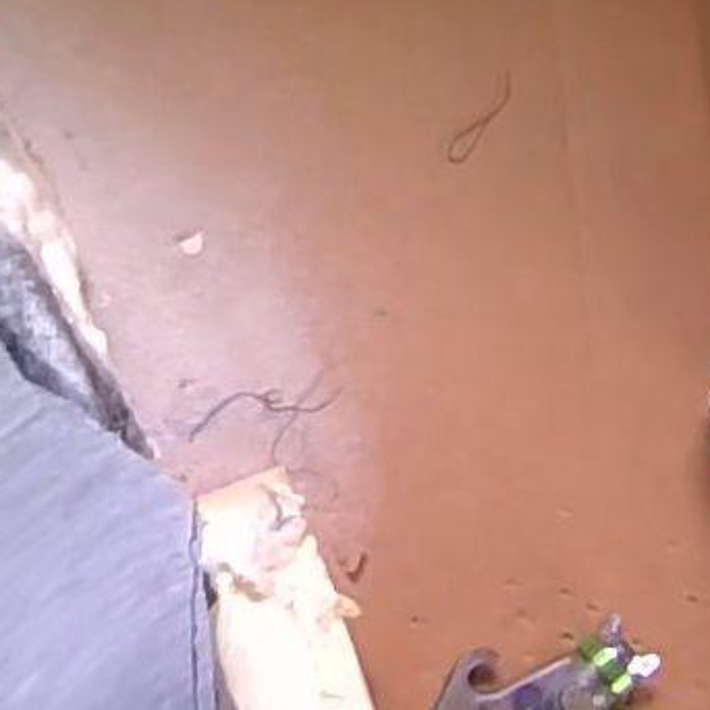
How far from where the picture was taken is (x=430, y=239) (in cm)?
55.7

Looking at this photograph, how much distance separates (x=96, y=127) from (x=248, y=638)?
0.248 metres

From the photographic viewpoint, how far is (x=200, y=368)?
0.553 m

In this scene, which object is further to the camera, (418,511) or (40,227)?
(418,511)

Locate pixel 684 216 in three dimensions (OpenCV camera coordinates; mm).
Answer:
(156, -65, 561)

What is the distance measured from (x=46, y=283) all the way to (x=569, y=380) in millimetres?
240

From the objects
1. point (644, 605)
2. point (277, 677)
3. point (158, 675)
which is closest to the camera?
point (158, 675)

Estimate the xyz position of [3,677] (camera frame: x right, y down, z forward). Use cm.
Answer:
(-11.6, 10.7, 39.0)

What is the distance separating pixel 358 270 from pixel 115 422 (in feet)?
0.505

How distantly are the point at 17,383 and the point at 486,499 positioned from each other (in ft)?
0.751

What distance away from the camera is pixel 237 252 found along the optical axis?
0.561m

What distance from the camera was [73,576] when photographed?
0.401 metres

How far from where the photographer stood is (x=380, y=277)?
1.821ft

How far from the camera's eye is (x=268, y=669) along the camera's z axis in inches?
19.04

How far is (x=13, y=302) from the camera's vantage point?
1.486 ft

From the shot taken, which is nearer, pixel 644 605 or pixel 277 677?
pixel 277 677

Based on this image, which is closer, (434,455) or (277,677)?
(277,677)

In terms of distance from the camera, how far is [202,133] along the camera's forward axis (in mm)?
566

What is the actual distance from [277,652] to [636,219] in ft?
0.853

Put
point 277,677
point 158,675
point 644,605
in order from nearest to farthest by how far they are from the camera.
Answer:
point 158,675, point 277,677, point 644,605

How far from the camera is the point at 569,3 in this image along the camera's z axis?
57.1 cm

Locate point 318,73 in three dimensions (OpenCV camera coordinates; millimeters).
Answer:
(-17, -132, 569)

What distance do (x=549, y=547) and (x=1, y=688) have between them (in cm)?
26.2
